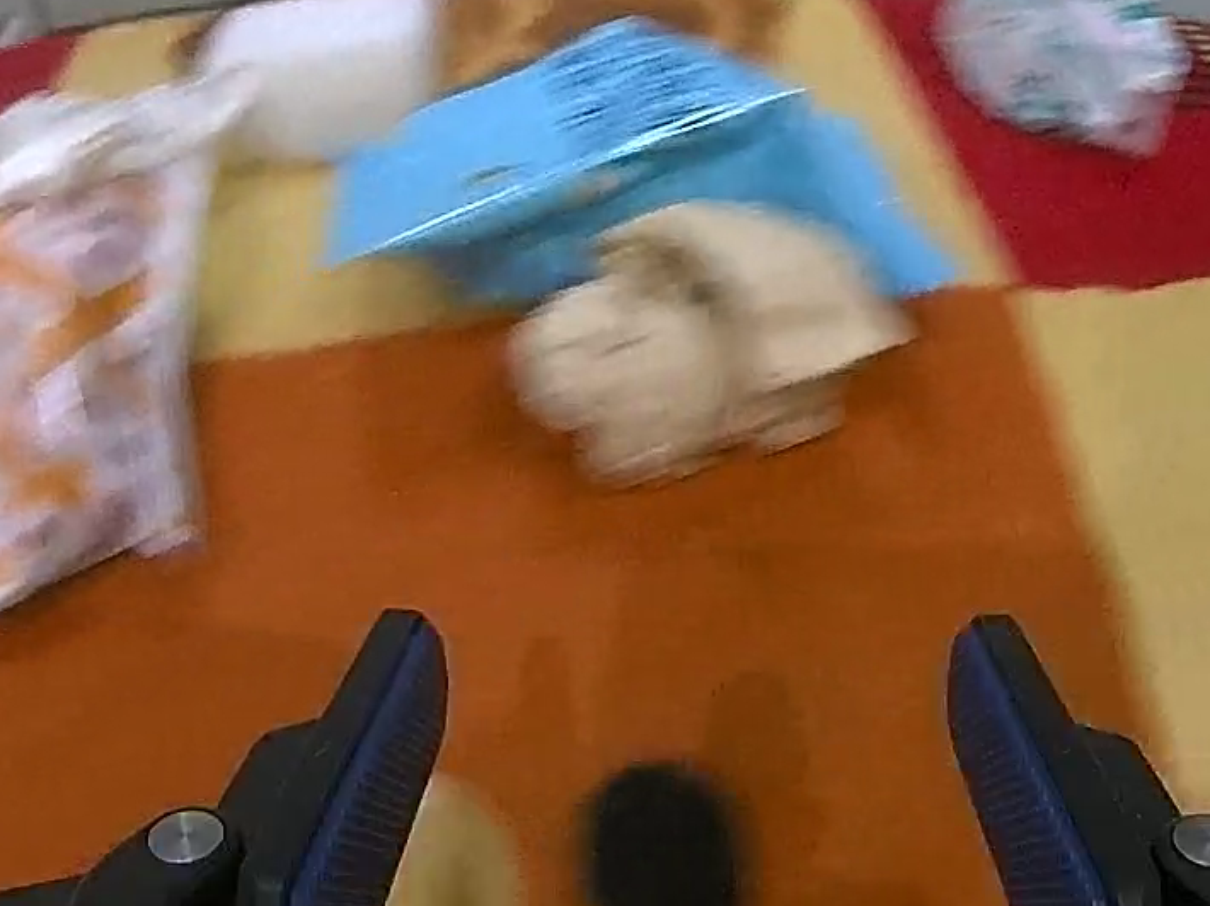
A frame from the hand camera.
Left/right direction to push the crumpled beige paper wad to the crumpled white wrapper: right.
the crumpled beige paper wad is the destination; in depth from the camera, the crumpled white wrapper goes closer
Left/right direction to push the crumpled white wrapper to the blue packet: left.
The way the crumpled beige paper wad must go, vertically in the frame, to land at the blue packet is up.
